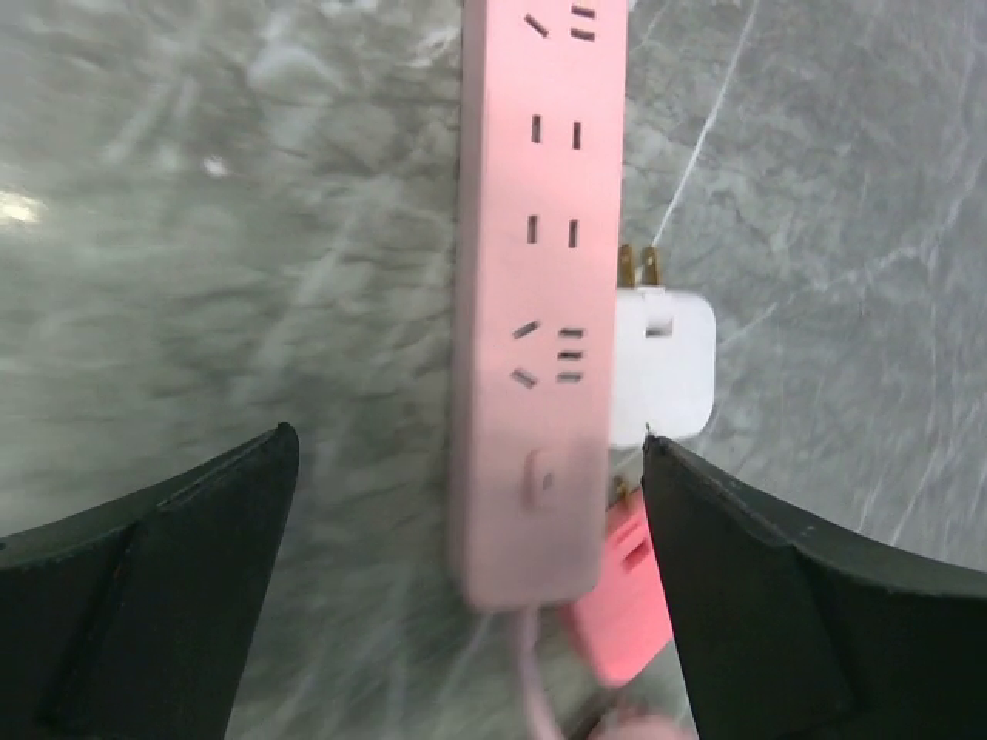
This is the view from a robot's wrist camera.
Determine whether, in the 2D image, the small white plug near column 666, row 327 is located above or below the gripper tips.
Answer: above
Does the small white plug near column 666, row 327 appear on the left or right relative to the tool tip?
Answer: right
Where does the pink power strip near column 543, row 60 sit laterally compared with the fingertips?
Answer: right 19mm
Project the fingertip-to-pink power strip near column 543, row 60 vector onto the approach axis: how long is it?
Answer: 95mm
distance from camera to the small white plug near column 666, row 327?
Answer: 222mm
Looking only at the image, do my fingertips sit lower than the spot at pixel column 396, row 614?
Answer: no
